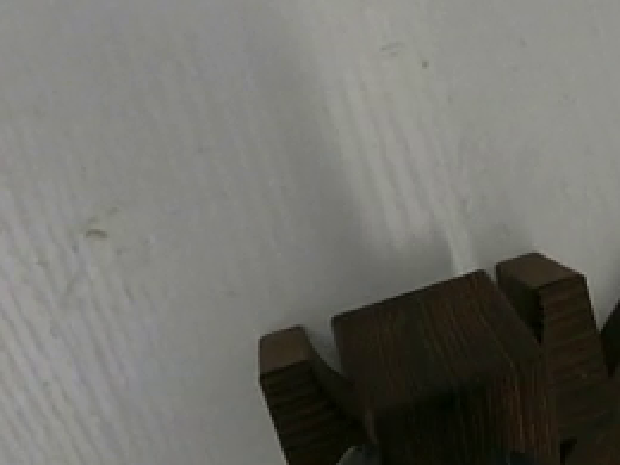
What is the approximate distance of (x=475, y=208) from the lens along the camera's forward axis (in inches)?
7.23

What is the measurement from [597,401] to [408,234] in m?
0.049

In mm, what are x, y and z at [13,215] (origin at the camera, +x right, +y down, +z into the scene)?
(-53, -2, 179)

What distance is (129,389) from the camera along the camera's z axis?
18.4 cm

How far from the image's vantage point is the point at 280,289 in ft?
0.602

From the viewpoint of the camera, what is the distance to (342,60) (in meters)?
0.179

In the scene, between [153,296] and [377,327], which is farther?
[153,296]

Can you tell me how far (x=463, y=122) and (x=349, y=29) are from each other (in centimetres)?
2.7

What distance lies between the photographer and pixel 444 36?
179mm

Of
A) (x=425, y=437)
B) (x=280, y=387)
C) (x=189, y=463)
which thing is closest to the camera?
(x=425, y=437)

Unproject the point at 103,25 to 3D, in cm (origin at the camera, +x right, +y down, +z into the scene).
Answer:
(-3.5, -3.6, 17.6)

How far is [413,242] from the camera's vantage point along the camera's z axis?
7.24 inches

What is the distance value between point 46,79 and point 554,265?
0.098 meters

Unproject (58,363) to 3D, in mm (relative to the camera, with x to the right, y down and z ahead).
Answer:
(-47, 25, 183)

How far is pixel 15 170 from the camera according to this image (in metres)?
0.178

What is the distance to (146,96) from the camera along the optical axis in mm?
178

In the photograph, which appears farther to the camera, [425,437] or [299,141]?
[299,141]

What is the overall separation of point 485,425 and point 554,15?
0.082 m

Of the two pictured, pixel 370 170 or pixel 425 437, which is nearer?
pixel 425 437

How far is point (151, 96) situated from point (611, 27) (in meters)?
0.088

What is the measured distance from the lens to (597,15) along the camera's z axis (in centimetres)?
17.9

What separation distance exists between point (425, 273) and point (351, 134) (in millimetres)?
30

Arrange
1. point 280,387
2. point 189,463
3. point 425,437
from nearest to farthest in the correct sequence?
1. point 425,437
2. point 280,387
3. point 189,463
